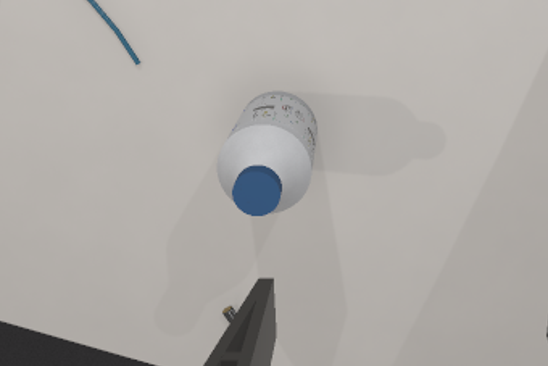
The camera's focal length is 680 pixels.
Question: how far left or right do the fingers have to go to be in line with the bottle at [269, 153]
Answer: 73mm left

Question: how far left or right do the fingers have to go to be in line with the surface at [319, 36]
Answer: 47mm left

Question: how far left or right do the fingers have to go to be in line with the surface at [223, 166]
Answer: 107mm left

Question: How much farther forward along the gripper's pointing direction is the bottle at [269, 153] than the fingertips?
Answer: 298mm

